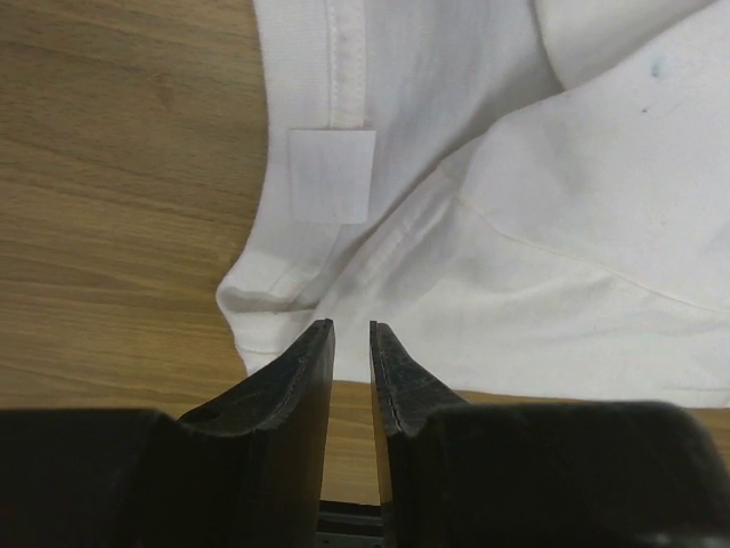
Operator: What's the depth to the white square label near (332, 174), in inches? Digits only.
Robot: 6
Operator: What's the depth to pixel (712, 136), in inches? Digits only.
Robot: 5
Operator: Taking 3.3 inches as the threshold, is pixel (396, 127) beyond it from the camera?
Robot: yes
